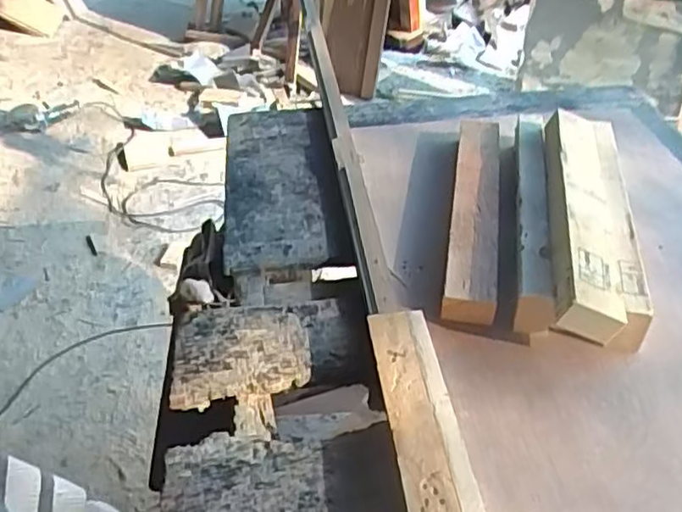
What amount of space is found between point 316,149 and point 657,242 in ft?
1.777

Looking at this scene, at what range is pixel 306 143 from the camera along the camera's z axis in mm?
1126

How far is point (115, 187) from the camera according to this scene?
9.251 ft

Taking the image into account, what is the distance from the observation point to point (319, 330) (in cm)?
78.4

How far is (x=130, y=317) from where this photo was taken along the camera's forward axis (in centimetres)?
209.0

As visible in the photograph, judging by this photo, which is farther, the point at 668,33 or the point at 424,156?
the point at 668,33

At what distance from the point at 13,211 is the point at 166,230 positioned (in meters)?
0.691

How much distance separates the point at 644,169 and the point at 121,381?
56.89 inches

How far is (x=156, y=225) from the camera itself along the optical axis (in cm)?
250.4

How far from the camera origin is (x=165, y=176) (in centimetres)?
278.1

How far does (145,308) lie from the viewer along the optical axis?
2.110 metres

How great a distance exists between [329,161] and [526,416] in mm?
533

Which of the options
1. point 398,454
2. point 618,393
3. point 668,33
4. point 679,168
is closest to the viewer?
point 398,454

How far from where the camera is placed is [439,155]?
42.44 inches

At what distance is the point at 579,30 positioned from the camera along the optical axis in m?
2.601

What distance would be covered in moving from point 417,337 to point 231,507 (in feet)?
0.834

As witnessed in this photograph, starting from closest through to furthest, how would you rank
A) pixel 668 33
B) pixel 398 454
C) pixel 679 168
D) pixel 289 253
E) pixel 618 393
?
pixel 398 454 < pixel 618 393 < pixel 289 253 < pixel 679 168 < pixel 668 33

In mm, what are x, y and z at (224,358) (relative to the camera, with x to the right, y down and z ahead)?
(-134, 119, 757)

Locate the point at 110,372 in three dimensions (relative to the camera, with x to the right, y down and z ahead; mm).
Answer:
(-660, 334, 1878)

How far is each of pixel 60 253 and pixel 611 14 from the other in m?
2.289

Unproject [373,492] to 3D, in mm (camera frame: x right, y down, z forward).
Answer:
(30, 223, 617)

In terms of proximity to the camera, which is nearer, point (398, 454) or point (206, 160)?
point (398, 454)

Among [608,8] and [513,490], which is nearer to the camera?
[513,490]
